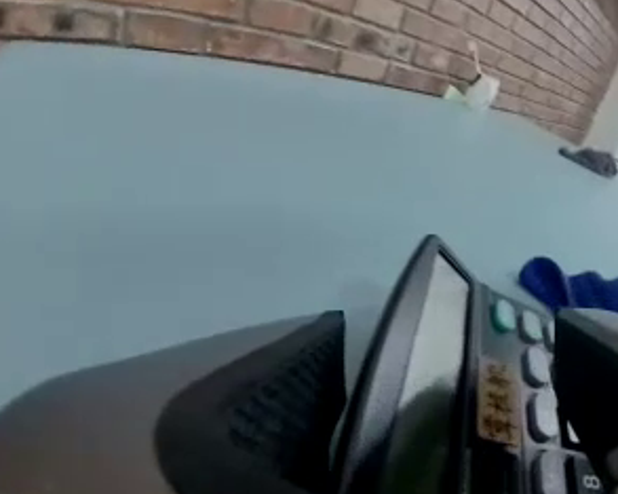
Judging by eye, pixel <551, 41> is 68cm from the camera.
Pixel <245, 36> is at a depth of 48cm.
The distance from pixel <551, 41> to pixel <207, 3> is 102cm.
